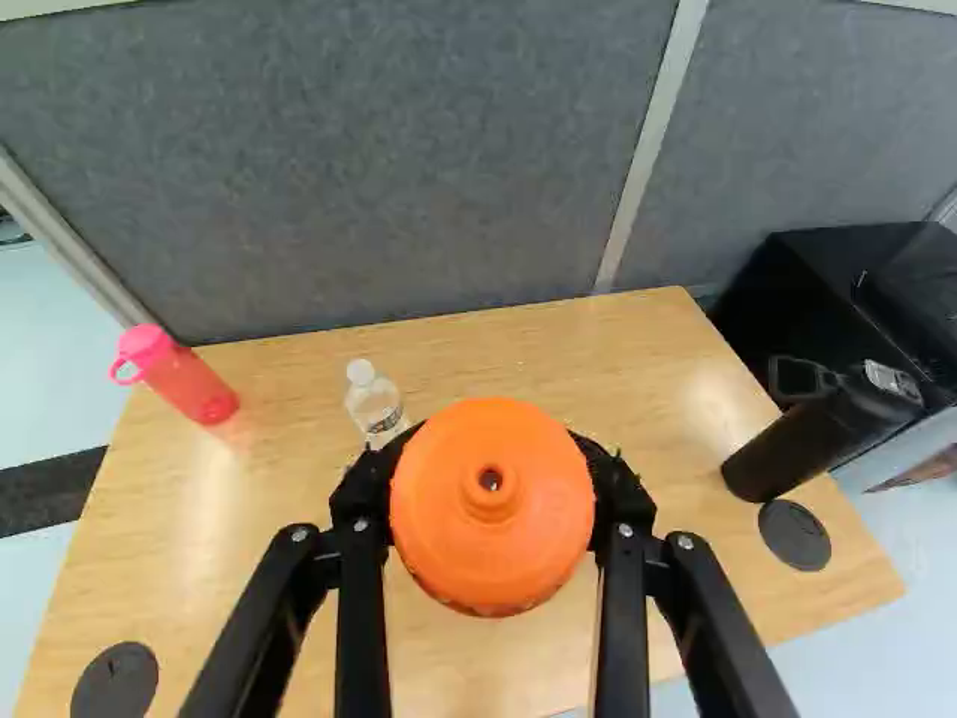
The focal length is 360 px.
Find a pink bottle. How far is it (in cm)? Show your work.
Pixel: (174, 373)
Endpoints: (166, 398), (190, 348)
Span in pixels = √((190 - 166)² + (398 - 348)²) = 55 px
True span ≈ 7.3 cm
Depth = focal length × true span / span in pixels = 360 × 7.3 / 55 = 47.8 cm
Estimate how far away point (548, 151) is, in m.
0.528
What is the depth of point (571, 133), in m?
0.513
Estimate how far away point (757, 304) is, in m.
0.783
